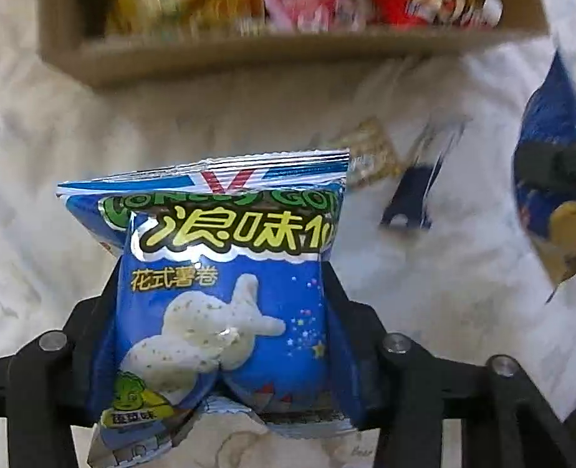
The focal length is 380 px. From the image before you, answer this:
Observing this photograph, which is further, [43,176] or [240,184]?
[43,176]

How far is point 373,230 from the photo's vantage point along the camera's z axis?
20.8 cm

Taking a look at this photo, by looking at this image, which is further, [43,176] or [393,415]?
[43,176]

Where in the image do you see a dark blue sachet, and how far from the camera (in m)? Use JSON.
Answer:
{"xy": [415, 190], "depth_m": 0.206}

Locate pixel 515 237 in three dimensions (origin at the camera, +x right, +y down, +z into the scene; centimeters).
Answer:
(15.4, 0.9, 22.8)

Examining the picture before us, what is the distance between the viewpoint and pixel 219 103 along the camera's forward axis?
20.5cm

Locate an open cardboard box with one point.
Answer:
(284, 56)

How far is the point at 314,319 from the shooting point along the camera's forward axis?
97 millimetres

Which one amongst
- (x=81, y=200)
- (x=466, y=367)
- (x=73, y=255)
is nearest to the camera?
(x=466, y=367)

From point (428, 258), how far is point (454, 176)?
5.7 centimetres

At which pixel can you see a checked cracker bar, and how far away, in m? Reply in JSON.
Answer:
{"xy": [371, 159], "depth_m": 0.217}

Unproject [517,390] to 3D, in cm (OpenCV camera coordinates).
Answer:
(5.0, 3.5, 6.8)

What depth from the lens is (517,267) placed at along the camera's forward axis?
223 mm

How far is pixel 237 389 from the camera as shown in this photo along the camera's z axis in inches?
3.57

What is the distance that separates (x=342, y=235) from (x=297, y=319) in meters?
0.113

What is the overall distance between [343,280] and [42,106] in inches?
7.71

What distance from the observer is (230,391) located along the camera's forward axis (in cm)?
9.3

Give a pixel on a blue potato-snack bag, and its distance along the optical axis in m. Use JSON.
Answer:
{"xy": [222, 258], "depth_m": 0.097}

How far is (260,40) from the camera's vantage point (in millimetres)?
139

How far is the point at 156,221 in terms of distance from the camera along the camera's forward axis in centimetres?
10.2

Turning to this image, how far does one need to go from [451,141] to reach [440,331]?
11.1cm
